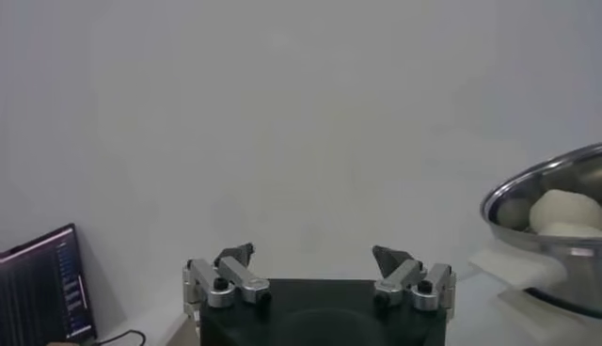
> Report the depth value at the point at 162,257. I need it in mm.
701 millimeters
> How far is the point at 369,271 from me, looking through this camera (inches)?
26.7 inches
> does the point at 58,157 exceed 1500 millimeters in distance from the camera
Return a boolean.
false
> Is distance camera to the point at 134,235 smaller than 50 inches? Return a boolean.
true
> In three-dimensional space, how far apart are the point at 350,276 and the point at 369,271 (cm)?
4.3 centimeters
